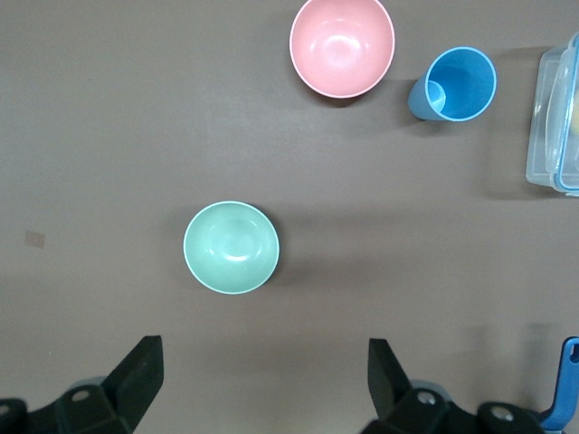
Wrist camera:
the green bowl at (x=230, y=241) physical width - 5 inches.
